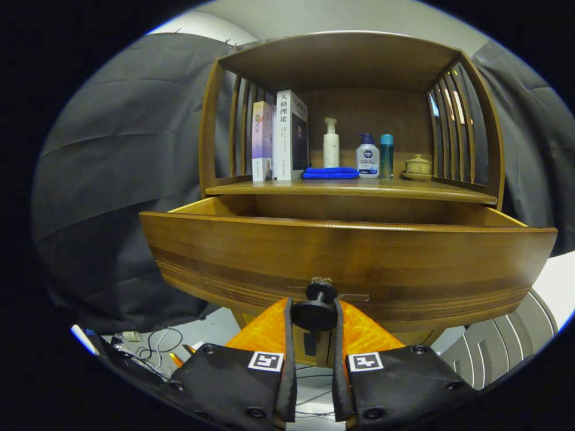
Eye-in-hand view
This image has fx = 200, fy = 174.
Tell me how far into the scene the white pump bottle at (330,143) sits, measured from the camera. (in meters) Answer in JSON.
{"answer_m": 0.487}
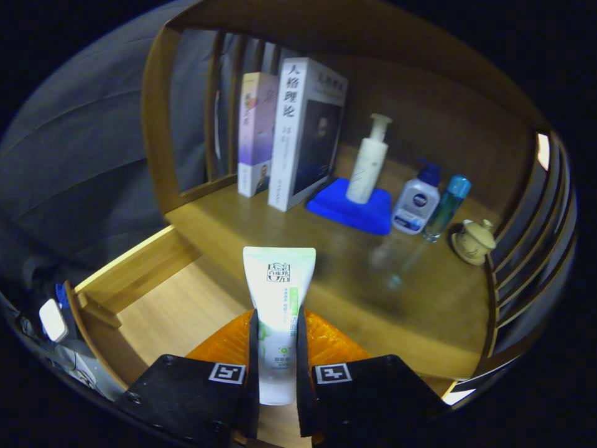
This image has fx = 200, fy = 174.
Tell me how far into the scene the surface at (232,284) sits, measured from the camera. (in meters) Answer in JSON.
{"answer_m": 0.315}
